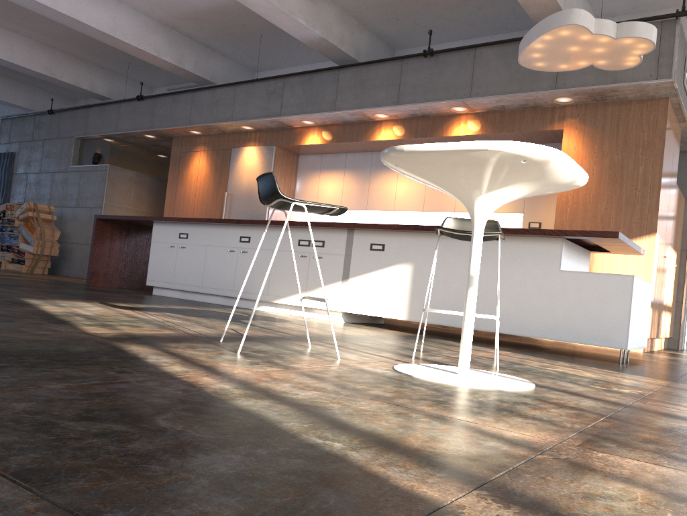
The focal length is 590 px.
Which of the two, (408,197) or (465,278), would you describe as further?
(408,197)

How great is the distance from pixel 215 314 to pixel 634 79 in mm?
4711

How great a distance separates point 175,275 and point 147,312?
2.90 m

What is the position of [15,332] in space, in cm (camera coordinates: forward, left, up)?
(249, 148, -26)

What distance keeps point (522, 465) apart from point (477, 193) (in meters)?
1.51

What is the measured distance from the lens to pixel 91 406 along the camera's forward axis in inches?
53.4

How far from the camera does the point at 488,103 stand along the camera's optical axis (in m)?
7.11

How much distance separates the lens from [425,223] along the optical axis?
28.4 ft

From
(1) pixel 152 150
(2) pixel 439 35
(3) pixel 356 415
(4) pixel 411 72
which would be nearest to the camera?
(3) pixel 356 415

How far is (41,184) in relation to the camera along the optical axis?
480 inches

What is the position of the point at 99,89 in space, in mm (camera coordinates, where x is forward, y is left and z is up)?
(11179, 5068, 3420)

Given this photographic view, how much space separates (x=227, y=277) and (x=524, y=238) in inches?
135

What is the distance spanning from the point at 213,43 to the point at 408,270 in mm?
6081

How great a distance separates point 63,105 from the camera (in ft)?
44.2

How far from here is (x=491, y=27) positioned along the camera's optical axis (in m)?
7.84

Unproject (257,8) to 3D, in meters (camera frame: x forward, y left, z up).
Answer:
(6.93, 1.30, 3.06)

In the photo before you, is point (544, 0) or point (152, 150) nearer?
point (544, 0)

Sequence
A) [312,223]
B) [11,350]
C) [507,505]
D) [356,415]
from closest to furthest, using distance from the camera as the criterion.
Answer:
[507,505], [356,415], [11,350], [312,223]

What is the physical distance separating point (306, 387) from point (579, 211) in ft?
18.0

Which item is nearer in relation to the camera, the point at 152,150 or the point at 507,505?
the point at 507,505

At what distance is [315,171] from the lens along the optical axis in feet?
31.4

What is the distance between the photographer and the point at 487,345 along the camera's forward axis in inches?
189

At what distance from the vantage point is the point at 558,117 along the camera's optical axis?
692 cm
